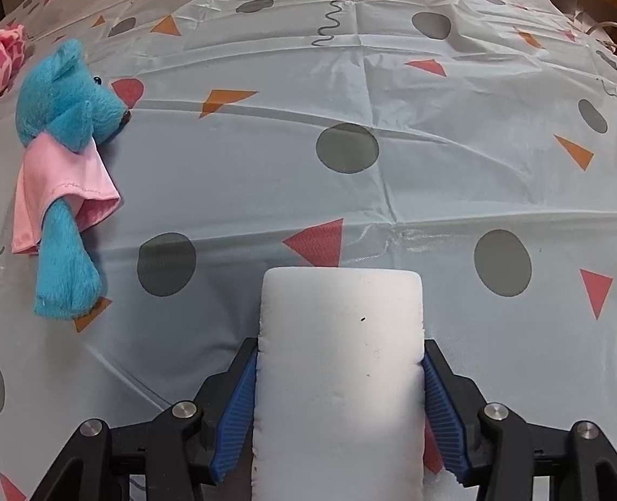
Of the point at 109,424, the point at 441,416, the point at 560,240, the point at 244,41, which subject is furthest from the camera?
the point at 244,41

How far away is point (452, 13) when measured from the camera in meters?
0.190

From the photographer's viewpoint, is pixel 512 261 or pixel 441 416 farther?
pixel 512 261

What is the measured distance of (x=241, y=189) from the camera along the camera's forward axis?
0.149 metres

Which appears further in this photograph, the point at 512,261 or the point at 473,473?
the point at 512,261

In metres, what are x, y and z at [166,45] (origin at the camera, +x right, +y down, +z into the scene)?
(-0.110, -0.153, 0.198)

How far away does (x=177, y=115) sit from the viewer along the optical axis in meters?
0.171

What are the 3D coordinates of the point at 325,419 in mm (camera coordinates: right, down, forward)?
(4, 52, 93)

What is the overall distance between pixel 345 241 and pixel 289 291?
0.123ft

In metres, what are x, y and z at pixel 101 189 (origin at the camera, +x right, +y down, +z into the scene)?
(-0.099, -0.029, 0.134)

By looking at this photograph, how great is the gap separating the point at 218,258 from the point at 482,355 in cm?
11.6

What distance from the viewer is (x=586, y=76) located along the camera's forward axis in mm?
179

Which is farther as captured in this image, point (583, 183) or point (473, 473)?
point (583, 183)

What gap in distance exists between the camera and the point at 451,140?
15.4 centimetres

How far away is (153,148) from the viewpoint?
164 millimetres

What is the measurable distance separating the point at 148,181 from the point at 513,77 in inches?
9.32

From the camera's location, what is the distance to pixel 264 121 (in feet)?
0.539

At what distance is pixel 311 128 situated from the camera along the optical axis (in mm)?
160

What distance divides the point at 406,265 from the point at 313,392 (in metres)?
0.065

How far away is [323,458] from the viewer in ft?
0.288

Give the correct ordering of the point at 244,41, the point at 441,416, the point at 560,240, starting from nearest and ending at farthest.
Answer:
the point at 441,416
the point at 560,240
the point at 244,41

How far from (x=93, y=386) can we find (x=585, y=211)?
26.6cm
